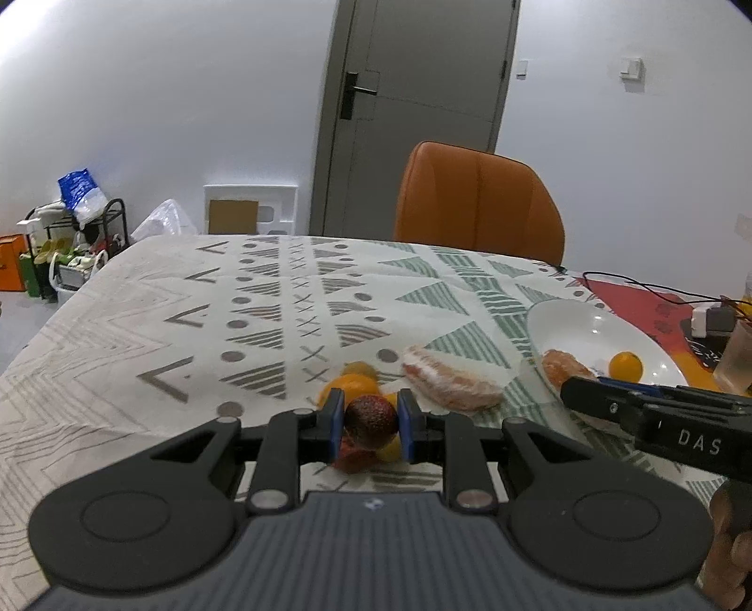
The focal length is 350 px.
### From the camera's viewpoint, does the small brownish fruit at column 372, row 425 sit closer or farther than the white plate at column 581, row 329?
Closer

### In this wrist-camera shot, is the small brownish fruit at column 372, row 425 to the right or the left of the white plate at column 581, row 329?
Left

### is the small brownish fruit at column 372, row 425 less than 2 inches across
Yes

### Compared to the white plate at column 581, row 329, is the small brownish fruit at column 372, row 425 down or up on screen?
Down

